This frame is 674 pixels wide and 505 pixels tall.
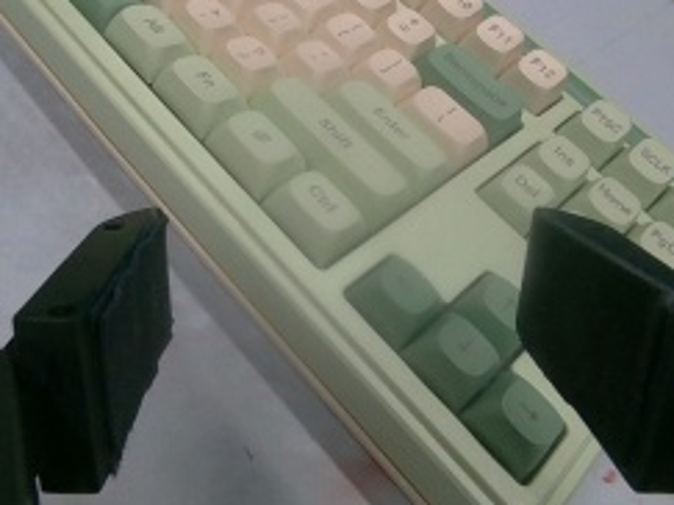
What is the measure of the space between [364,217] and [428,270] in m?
0.021

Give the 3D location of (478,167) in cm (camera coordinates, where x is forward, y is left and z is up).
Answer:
(18.2, -4.2, 2.5)

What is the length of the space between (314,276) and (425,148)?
0.053m

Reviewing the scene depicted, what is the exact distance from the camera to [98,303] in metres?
0.070

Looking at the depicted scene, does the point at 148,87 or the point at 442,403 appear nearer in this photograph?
the point at 442,403

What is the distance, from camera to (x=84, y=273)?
0.075 metres

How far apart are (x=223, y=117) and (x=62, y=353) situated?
0.103 metres

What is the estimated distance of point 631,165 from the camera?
192 mm

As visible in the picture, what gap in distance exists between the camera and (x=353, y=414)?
142mm

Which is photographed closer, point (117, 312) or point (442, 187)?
point (117, 312)

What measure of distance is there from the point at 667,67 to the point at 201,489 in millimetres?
323

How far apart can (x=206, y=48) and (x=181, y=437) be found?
0.348ft

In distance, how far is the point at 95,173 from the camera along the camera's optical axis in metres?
0.164

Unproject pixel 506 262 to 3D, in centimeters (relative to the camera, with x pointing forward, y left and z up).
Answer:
(16.6, -4.5, -0.2)

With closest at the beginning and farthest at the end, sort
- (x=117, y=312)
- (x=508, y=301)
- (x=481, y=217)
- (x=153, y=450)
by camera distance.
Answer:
(x=117, y=312), (x=153, y=450), (x=508, y=301), (x=481, y=217)

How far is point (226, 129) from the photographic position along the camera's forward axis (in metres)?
0.153

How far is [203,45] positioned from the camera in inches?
6.67

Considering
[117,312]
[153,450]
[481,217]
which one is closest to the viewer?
[117,312]

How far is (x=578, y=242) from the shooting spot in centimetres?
8.9

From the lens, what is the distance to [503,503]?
0.427ft

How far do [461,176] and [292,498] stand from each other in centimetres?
9.9

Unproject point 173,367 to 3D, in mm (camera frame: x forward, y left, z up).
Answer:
(142, 39, -27)

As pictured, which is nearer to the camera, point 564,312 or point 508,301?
point 564,312
